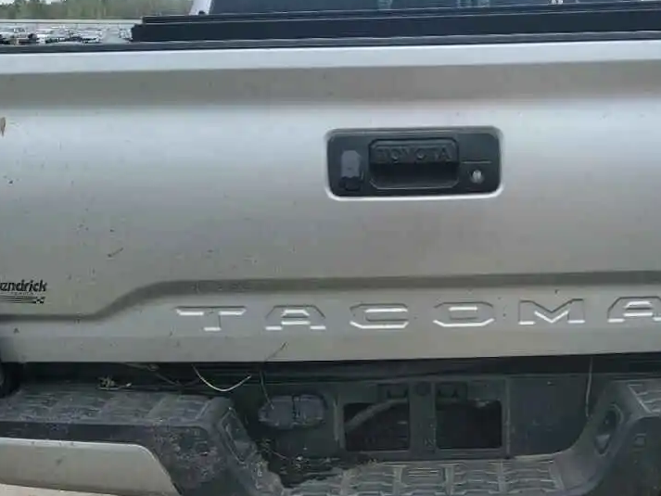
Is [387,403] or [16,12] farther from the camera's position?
[16,12]

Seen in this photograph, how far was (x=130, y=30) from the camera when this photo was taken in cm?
392

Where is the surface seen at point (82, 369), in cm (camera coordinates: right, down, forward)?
(-64, 32, 265)

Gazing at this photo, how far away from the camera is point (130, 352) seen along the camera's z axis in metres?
2.55

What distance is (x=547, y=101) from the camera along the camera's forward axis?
7.58 feet

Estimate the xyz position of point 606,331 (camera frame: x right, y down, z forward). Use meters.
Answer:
(0.68, 0.21, 2.41)

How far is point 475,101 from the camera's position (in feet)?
7.64

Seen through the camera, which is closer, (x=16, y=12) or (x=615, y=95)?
(x=615, y=95)

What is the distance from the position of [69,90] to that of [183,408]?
0.81 metres

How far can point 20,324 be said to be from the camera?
2.57 metres

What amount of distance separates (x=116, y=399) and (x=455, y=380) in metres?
0.87

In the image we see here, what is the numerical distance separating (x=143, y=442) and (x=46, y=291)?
44 cm

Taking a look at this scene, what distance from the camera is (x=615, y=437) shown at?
2.36 m

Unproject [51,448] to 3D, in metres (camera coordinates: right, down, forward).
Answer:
(-0.68, 0.49, 2.50)

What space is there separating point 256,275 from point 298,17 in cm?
118

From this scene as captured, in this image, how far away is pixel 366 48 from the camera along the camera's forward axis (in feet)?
7.63

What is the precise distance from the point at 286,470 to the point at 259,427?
0.13 meters

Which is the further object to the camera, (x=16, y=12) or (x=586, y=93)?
(x=16, y=12)

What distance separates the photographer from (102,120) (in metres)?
2.43

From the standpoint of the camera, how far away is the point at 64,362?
261 centimetres

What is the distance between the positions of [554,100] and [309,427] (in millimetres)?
1056
